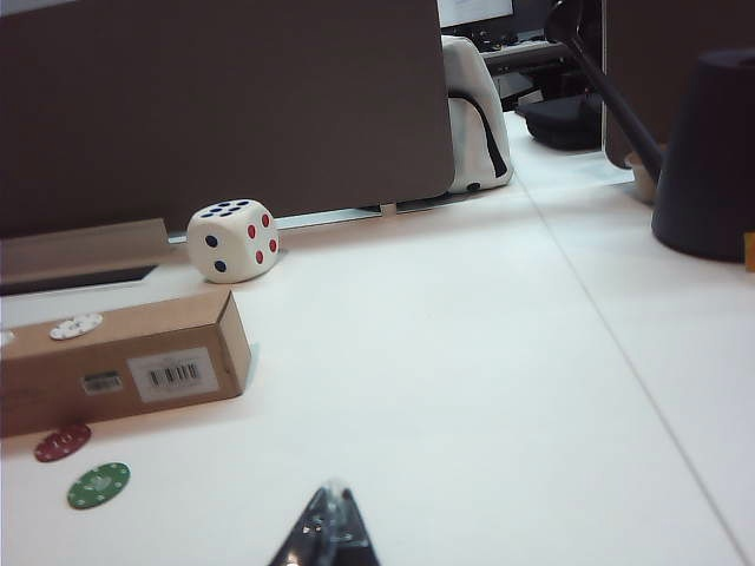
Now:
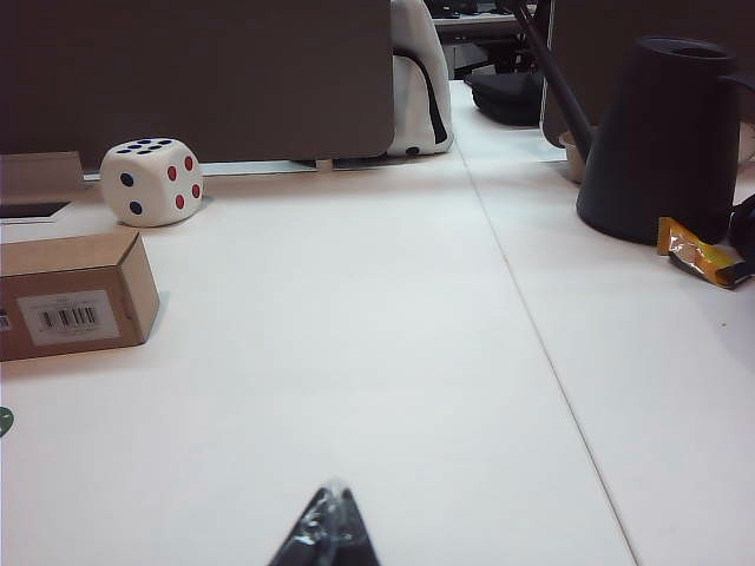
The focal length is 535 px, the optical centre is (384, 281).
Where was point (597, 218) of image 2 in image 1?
[676, 238]
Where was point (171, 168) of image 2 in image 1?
[251, 226]
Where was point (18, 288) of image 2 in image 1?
[128, 350]
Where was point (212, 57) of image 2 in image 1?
[280, 120]
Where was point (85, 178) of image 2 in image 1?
[170, 241]
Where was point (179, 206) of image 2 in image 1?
[259, 261]
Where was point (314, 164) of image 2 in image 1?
[378, 209]
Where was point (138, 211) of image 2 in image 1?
[222, 269]
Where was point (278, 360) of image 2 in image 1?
[368, 404]
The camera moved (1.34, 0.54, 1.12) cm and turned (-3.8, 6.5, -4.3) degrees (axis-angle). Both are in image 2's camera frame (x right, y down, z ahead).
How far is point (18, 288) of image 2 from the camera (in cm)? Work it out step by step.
Same point in image 1: (128, 350)
Lens distortion: small
With the camera's turn undone = (128, 350) rotated by (3.8, -6.5, 4.3) degrees = (47, 295)
Shift in x = 47 − 18 = 29 px
Pixels from centre = 47 − 384 = -337 px
Depth = (focal length × move right − pixels from centre × move ahead) / shift = (535 × 1.34 − (-337) × 1.12) / 29 = (716.9 − (-377.44)) / 29 = 1094.34 / 29 = 37.7 cm
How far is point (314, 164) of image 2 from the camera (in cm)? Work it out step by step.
Same point in image 1: (378, 209)
Lens distortion: small
With the camera's turn undone = (378, 209) rotated by (3.8, -6.5, 4.3) degrees = (323, 169)
Shift in x = 323 − 314 = 9 px, too small to triangulate
Depth ≈ 80.2 cm
